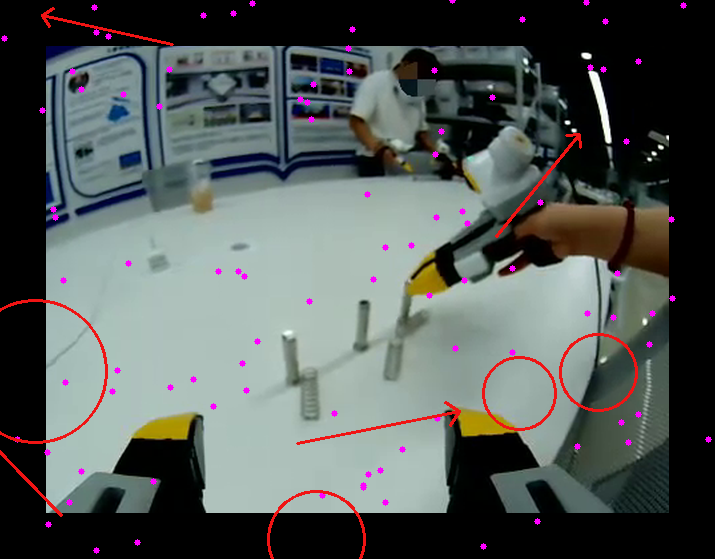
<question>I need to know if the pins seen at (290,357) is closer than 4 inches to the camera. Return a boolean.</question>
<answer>False</answer>
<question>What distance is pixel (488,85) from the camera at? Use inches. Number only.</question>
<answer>108.7</answer>
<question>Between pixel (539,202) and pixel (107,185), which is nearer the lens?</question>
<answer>pixel (539,202)</answer>
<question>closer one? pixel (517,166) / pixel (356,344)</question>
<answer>pixel (517,166)</answer>
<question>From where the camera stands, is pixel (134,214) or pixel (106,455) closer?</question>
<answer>pixel (106,455)</answer>
